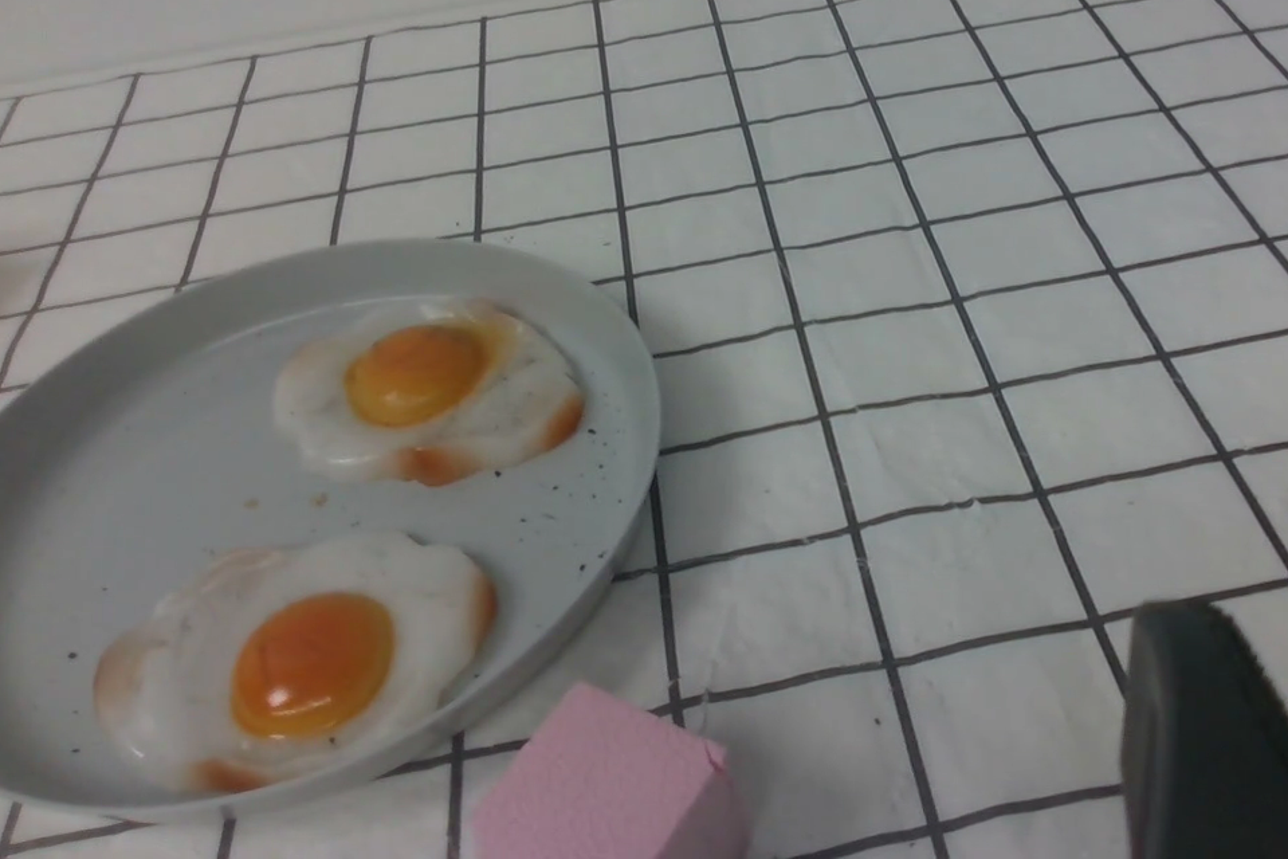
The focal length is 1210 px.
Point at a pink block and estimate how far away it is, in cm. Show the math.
Location: (607, 785)
Endpoints: (506, 771), (731, 771)
Apparent span = 731 − 506 = 225 px
Real span ≈ 4.1 cm
Distance = focal length × real span / apparent span = 1210 × 4.1 / 225 = 22.0 cm
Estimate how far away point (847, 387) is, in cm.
33.7
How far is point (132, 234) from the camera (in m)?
0.43
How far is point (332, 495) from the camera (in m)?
0.32
